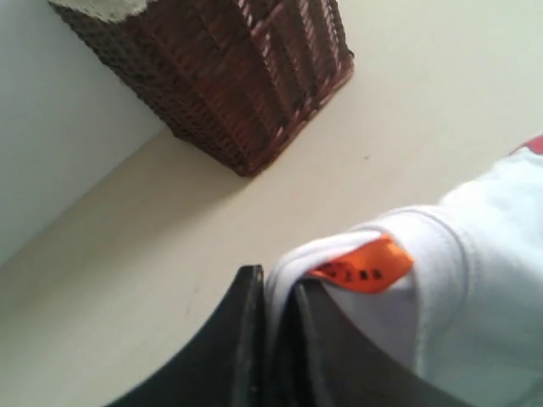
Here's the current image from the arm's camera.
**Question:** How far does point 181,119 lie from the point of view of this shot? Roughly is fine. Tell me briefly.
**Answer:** Around 62 centimetres.

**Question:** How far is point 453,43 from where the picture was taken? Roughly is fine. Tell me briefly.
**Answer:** Looks like 65 centimetres.

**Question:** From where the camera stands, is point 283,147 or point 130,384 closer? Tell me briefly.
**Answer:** Point 130,384 is closer.

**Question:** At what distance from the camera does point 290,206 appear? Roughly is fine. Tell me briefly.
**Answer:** 59 centimetres.

